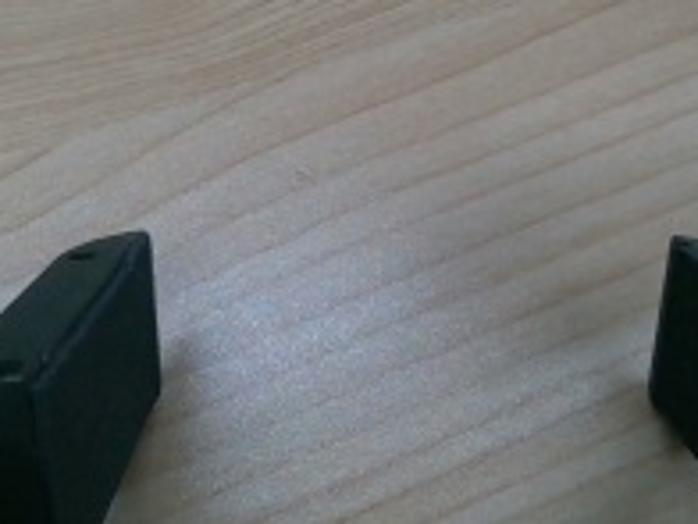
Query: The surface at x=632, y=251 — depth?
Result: About 4.7 in
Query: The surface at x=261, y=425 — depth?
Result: About 4.2 in
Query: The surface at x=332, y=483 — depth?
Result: About 4.1 in
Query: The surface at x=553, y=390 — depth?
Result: About 4.3 in
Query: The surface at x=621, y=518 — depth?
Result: About 4.0 in
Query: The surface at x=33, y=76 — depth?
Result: About 5.2 in
